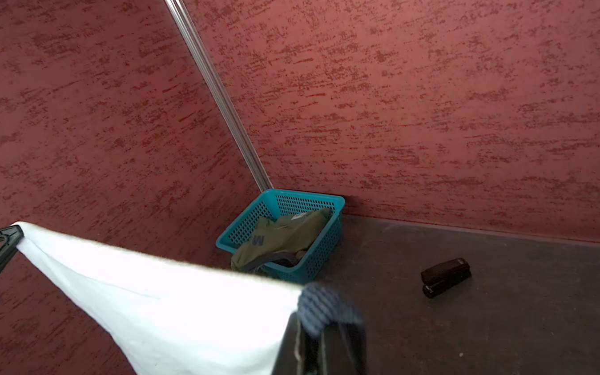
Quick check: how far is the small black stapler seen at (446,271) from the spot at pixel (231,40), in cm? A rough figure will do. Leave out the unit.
75

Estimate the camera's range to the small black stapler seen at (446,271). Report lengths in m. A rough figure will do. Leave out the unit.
0.63

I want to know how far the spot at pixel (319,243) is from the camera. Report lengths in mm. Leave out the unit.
759

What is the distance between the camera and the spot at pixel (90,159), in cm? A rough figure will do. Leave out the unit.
71

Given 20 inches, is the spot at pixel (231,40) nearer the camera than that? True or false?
false

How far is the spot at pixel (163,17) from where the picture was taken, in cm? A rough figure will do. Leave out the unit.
81

